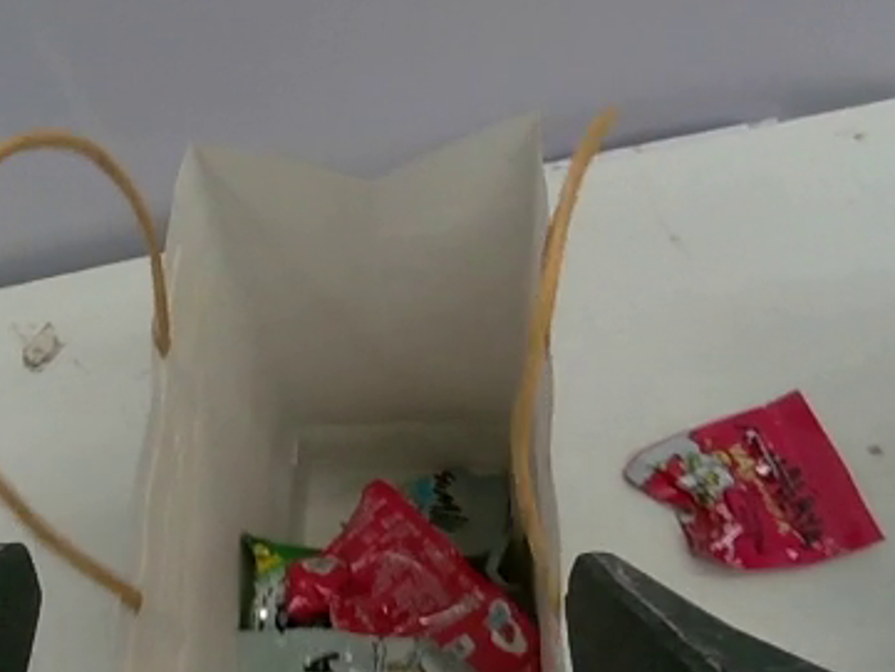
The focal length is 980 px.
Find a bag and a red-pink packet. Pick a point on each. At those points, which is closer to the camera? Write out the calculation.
Bag: pixel (353, 328), depth ≈ 37.8 cm
Red-pink packet: pixel (764, 497), depth ≈ 49.6 cm
Depths: 37.8 < 49.6
Answer: bag
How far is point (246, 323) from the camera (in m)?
0.369
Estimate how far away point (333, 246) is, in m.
0.323
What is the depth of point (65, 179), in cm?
55.0
